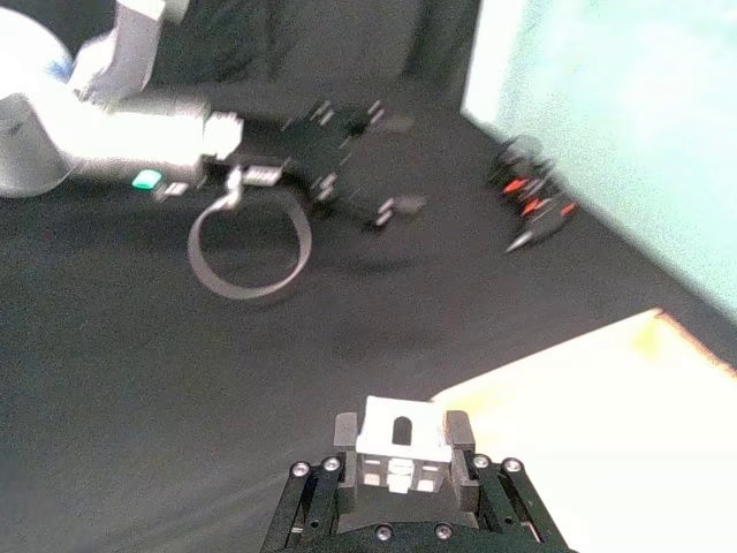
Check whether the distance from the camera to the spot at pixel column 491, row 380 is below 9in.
no
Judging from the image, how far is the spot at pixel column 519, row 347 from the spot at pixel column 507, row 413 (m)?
0.068m
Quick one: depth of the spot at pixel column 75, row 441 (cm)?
26.1cm
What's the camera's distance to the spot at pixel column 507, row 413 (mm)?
307mm
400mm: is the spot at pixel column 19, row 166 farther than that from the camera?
no
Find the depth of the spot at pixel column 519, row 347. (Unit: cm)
35.8cm
